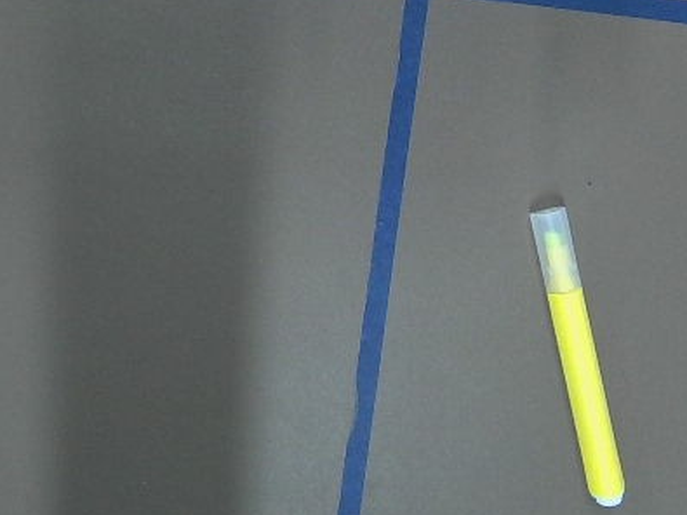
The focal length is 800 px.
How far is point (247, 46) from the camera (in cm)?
33.7
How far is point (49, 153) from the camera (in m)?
0.34
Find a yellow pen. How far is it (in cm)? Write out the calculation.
Location: (578, 355)
Opposite edges: (545, 203), (610, 504)
Apparent span = sqrt((610 - 545)^2 + (504 - 203)^2) = 308 px
Physical span ≈ 13.4 cm
Distance = focal length * physical span / apparent span = 800 * 13.4 / 308 = 34.8 cm
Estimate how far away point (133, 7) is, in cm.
33.6
